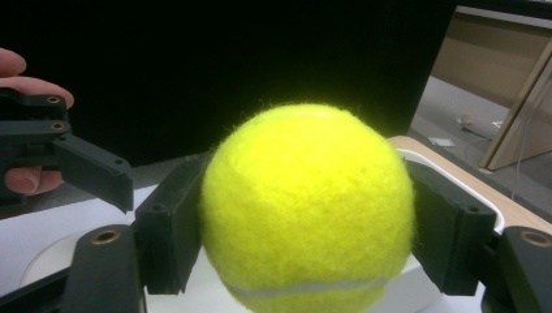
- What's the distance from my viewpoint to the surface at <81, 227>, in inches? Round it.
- ~11 in.
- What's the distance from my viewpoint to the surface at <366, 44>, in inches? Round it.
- ~41 in.
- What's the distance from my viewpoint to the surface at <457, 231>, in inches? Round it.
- ~3 in.
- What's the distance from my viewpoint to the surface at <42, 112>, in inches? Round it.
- ~5 in.
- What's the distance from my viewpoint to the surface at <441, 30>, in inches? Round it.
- ~41 in.
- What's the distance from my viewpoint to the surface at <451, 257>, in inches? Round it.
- ~3 in.
